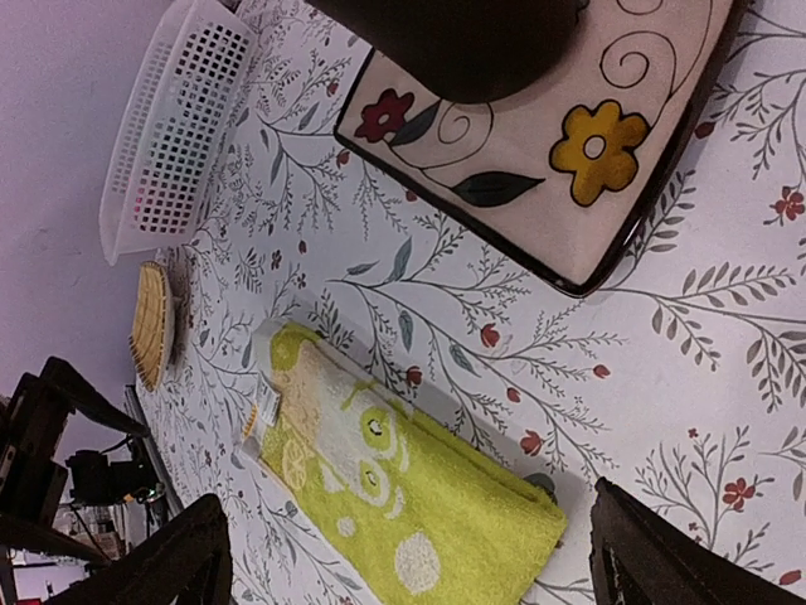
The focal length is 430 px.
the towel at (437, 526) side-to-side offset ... 15 mm right.
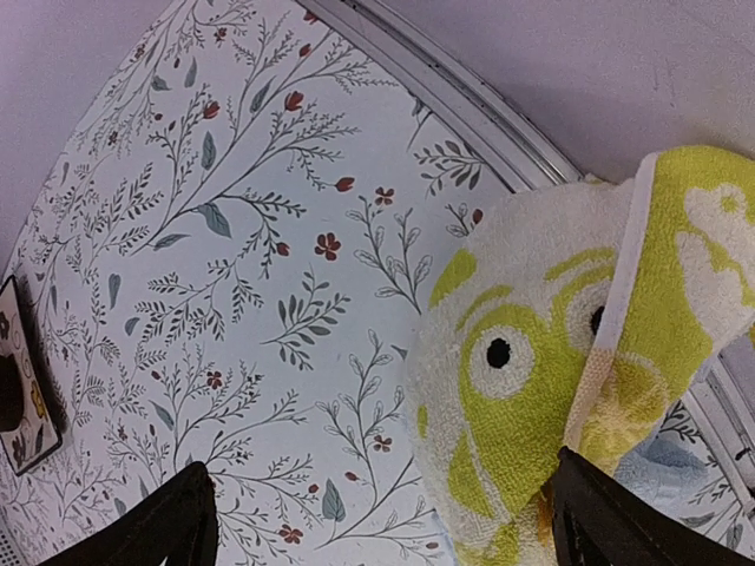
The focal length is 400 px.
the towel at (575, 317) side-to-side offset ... 56 mm right.
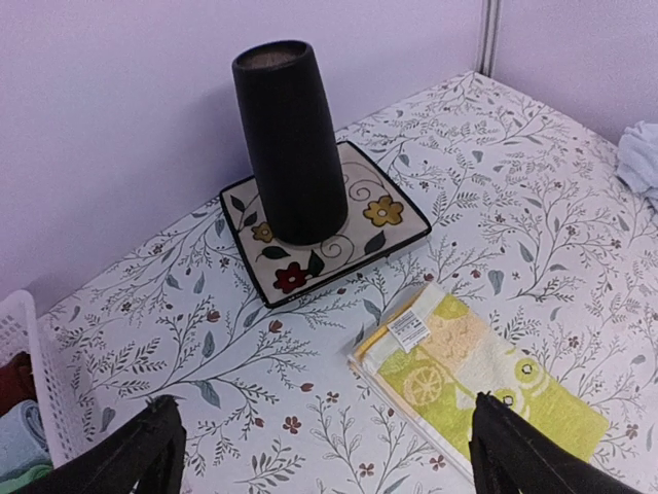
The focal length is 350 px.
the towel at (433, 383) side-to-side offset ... 95 mm right.
